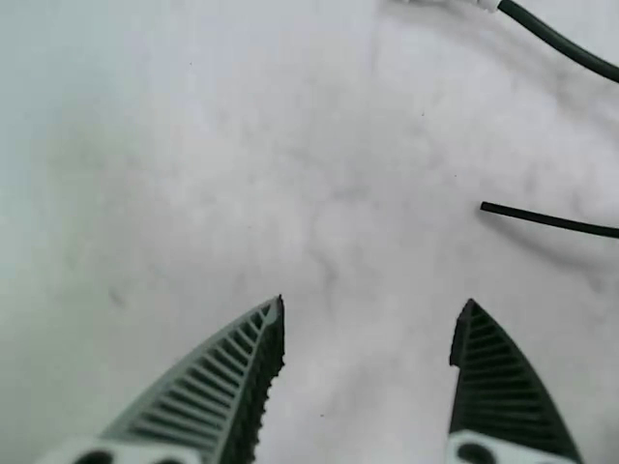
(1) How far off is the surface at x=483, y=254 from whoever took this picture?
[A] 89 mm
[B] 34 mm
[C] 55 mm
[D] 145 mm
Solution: D
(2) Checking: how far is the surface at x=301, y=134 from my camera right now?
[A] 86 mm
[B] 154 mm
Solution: B
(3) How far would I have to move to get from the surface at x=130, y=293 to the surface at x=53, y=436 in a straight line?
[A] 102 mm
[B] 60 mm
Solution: B
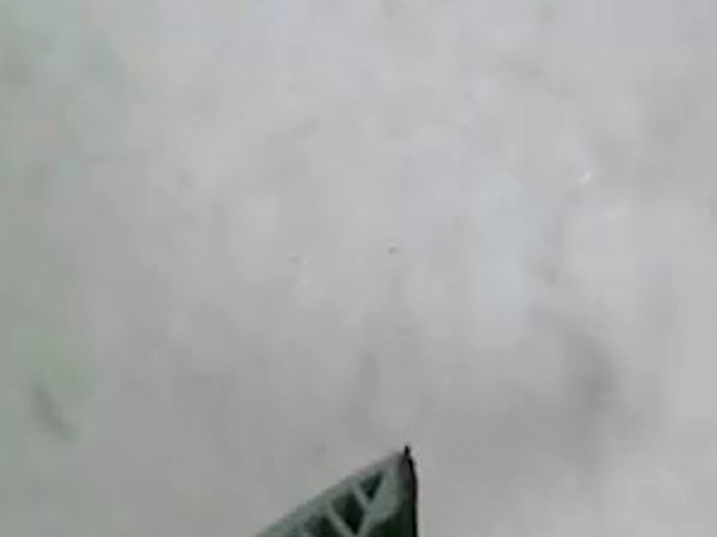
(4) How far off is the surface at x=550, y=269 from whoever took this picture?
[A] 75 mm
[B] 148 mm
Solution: B
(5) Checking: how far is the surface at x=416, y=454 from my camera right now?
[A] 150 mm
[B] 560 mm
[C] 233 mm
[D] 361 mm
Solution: A
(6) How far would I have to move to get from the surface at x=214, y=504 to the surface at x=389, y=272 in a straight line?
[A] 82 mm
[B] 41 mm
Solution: B
